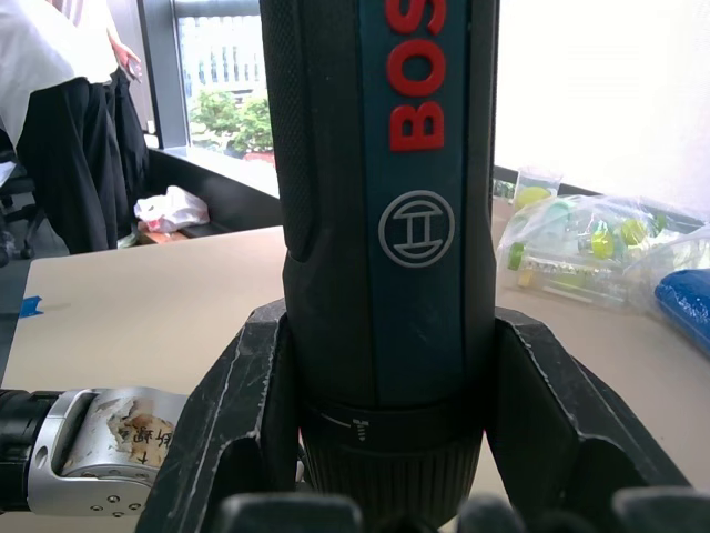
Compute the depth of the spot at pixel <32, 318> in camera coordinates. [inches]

Around 16.4 in.

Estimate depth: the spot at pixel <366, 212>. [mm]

62 mm or so.

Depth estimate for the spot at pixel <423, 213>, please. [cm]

It's 6.3 cm away.

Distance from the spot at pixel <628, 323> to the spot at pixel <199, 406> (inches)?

20.9 in

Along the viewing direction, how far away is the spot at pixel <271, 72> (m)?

0.062 m or so.

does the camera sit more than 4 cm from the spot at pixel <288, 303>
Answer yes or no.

yes

